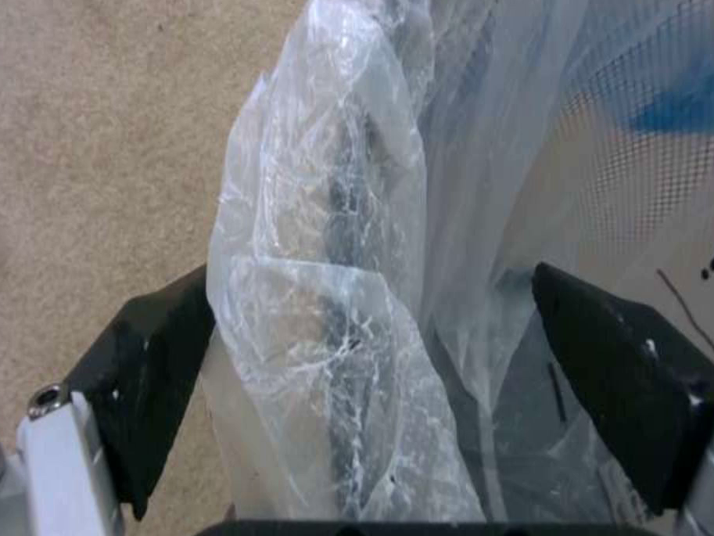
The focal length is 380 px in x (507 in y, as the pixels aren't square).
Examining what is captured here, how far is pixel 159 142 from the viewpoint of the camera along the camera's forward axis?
0.36 metres

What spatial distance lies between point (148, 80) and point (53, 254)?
0.492 feet

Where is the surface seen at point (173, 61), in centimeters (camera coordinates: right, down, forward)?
(-18.3, -15.4, 38.0)

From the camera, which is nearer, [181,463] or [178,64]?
[181,463]

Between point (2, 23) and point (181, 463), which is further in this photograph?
point (2, 23)

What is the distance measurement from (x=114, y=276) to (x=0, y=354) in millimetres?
99

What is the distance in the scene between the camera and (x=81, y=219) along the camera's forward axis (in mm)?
340

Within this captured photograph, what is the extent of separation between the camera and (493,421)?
28.4cm

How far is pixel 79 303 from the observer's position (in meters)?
0.32

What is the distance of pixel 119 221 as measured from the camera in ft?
1.12

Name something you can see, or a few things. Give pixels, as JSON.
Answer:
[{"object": "crinkly clear bag", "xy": [321, 227]}]

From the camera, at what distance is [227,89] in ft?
1.22

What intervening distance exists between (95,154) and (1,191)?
86 mm

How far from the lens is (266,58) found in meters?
0.38

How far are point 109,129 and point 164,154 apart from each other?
61mm

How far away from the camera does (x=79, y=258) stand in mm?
332

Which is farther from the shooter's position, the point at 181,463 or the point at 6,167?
the point at 6,167

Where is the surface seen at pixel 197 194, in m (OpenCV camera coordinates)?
(-0.144, -0.050, 0.346)
